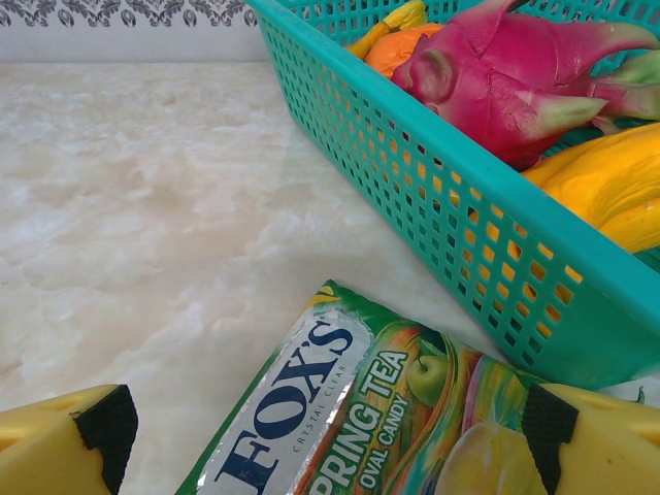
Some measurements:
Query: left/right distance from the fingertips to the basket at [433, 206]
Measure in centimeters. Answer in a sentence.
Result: The left-right offset of the basket at [433, 206] with respect to the end effector is 4.5 cm to the right.
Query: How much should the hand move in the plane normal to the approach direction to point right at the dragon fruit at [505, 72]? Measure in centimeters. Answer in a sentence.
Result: The sideways and vertical offset from the gripper's axis to the dragon fruit at [505, 72] is 9.5 cm to the right and 6.5 cm up.
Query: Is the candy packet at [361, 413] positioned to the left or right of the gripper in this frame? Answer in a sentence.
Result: In this image, the candy packet at [361, 413] sits on the gripper's right.
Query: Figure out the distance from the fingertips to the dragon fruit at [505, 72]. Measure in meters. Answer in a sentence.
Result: Measured from the fingertips, the dragon fruit at [505, 72] is 0.203 m away.
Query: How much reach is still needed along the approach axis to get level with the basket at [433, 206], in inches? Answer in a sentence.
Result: To be level with the basket at [433, 206], the gripper must still advance 3.9 in.
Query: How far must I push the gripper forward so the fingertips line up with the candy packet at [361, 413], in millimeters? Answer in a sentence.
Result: Projected onto the approach axis, the distance from the fingertips to the candy packet at [361, 413] comes to 39 mm.
